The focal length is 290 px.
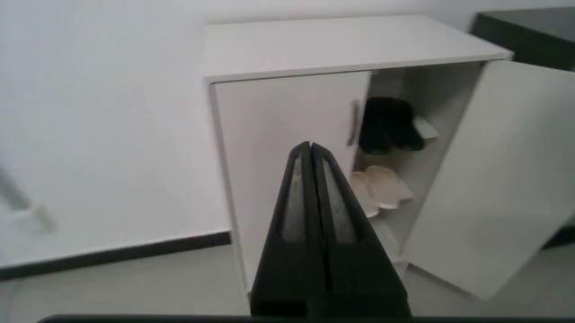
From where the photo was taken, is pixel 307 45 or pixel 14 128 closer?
pixel 307 45

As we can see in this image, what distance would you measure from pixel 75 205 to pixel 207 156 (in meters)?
0.40

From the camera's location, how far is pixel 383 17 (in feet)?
2.12

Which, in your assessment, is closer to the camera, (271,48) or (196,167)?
(271,48)

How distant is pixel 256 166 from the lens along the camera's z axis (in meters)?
0.50

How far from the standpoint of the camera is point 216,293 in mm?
925

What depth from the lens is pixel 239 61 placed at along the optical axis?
42.6cm

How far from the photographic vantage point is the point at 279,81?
41.3 centimetres

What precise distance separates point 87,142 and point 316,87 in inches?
23.29

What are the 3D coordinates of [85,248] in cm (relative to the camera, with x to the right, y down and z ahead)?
(-64.0, 26.6, 92.8)

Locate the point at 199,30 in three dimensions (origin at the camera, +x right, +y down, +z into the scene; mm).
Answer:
(-181, -274, 599)

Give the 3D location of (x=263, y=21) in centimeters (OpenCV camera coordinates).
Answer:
(-4.9, -29.2, 60.3)

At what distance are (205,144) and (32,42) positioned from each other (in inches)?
15.30

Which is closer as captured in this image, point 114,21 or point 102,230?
point 114,21

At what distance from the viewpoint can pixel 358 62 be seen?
0.43m

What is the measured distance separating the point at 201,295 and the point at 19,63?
0.74 m

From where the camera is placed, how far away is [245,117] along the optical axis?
0.43 meters

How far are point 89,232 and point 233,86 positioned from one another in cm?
79.2

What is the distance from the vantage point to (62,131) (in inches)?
26.59

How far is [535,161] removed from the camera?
1.749 ft

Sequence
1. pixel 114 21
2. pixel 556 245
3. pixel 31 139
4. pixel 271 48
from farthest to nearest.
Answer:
pixel 556 245
pixel 31 139
pixel 114 21
pixel 271 48

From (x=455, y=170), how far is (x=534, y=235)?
0.20 meters

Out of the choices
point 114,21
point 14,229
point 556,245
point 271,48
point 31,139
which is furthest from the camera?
point 556,245
